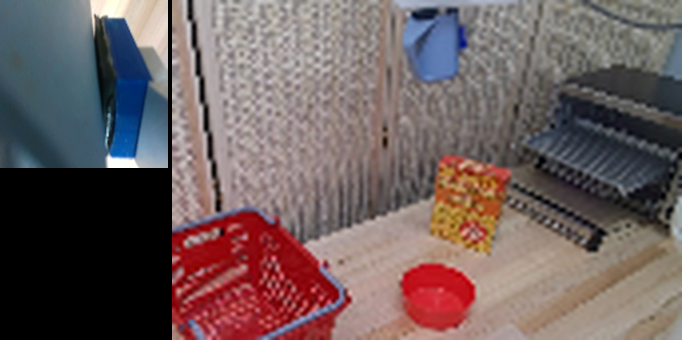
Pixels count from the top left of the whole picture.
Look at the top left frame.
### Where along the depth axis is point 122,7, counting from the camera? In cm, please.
43.3 cm

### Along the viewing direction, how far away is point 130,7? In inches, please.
17.2 in

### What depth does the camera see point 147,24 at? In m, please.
0.462 m

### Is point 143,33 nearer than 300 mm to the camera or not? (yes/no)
no

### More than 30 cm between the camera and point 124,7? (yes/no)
yes

